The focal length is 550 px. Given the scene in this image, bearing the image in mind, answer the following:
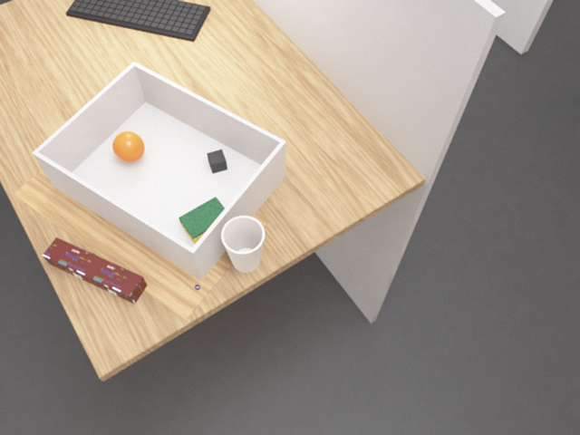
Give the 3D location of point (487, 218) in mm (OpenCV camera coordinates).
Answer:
(795, 5, 2222)

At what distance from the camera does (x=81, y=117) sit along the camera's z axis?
114.2cm

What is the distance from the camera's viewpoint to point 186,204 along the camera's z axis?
116.5 centimetres

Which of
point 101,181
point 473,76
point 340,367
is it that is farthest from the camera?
point 340,367

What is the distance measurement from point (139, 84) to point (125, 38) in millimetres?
246

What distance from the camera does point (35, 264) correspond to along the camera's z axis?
209.5 cm

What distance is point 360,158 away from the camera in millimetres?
1238

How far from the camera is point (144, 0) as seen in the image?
1.47 meters

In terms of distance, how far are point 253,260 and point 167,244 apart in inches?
6.42

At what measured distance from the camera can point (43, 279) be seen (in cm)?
206.4

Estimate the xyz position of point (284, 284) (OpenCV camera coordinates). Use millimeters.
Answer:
(-22, 250, 2066)

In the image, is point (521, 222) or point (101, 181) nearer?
point (101, 181)

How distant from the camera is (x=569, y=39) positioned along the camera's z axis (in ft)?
9.05

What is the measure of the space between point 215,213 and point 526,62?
2.15 meters

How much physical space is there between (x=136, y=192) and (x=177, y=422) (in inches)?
38.04

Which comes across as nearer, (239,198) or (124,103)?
(239,198)

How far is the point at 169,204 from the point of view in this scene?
3.819 ft
